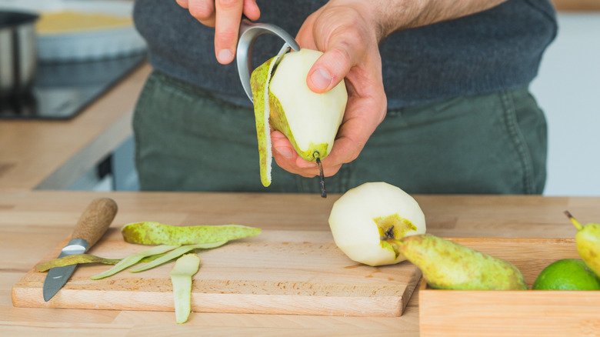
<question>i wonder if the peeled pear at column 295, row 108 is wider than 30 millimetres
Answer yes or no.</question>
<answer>yes</answer>
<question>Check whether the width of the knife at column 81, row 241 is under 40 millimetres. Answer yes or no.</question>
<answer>yes</answer>
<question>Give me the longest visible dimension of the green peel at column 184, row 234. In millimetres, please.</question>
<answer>125 millimetres</answer>
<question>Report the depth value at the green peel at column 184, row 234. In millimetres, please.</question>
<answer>900 millimetres</answer>
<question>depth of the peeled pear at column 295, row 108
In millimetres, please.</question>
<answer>803 millimetres</answer>
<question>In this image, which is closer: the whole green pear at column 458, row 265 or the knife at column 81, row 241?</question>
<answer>the whole green pear</answer>
